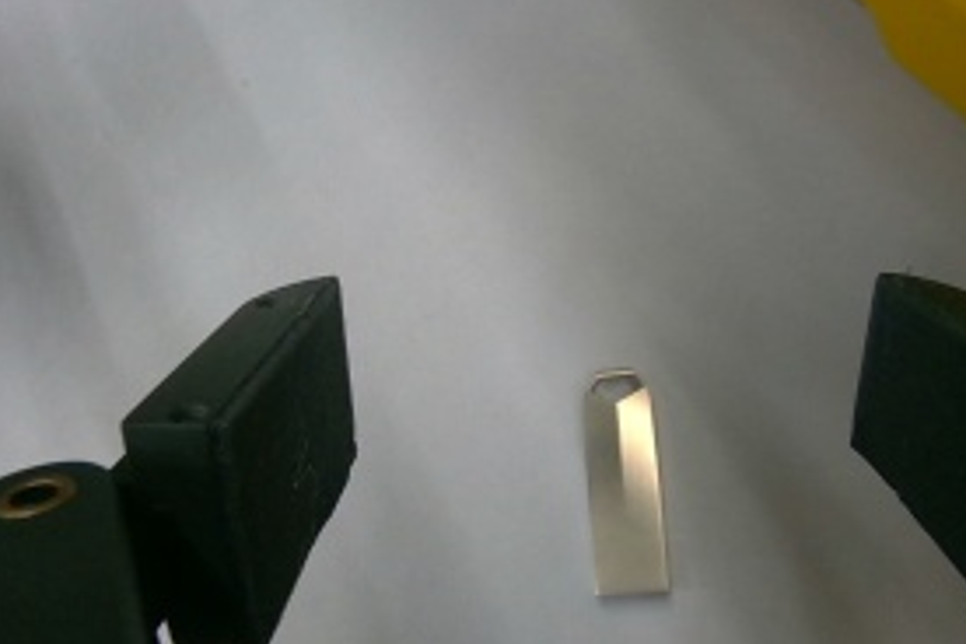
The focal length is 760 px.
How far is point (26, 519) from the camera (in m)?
0.064
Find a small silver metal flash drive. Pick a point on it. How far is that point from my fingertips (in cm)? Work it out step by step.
Where the fingertips would meet: at (611, 387), depth ~ 11.2 cm
Small silver metal flash drive: at (628, 488), depth ~ 13.0 cm
Ahead = object depth - fingertip depth = 13.0 - 11.2 = 1.8 cm
Right of the fingertips ~ 0.4 cm
Down from the fingertips ~ 1.8 cm
Straight-line distance = sqrt(ahead**2 + right**2 + down**2) = sqrt(1.8**2 + 0.4**2 + 1.8**2) = 2.6 cm
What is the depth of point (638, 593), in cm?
12.6
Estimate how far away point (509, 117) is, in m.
0.161
